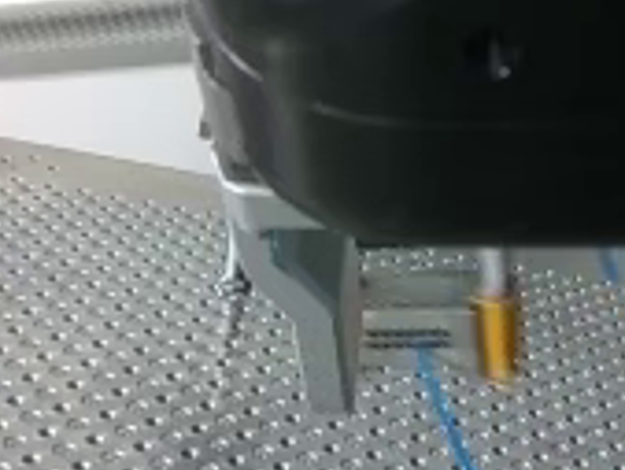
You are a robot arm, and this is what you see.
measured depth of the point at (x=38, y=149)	79.9 cm
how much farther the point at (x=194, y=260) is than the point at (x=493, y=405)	10.5 cm
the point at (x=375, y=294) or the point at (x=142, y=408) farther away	the point at (x=142, y=408)
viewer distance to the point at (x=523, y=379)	59.8 cm
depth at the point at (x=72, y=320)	59.4 cm
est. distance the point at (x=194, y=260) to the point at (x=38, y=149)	18.2 cm
